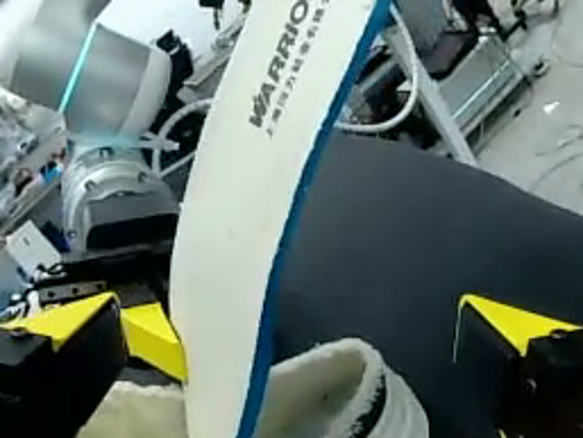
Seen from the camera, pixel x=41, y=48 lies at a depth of 36 centimetres.
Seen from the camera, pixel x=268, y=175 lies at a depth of 14 centimetres.
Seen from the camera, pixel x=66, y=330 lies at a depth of 9 centimetres.
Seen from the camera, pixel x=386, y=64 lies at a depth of 211 centimetres.
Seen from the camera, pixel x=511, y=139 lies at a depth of 164 centimetres.
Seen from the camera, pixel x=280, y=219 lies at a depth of 13 centimetres.
